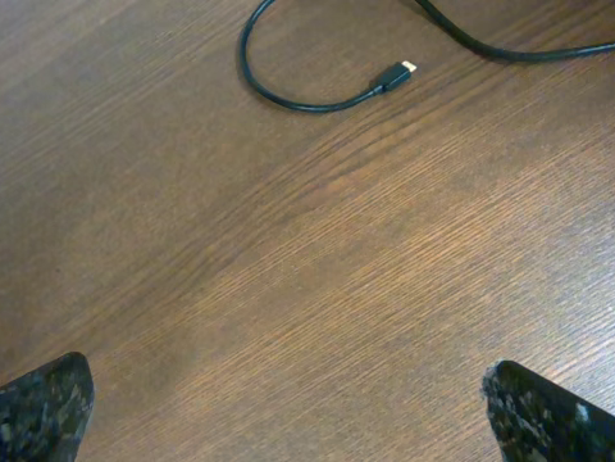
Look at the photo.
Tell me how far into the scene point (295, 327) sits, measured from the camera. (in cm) 26.9 centimeters.
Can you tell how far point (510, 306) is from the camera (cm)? 24.8 centimeters.
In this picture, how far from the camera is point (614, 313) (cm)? 23.7 centimeters.
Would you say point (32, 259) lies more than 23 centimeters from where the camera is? Yes.
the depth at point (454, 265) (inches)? 10.3 inches.
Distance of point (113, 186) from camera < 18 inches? Yes.
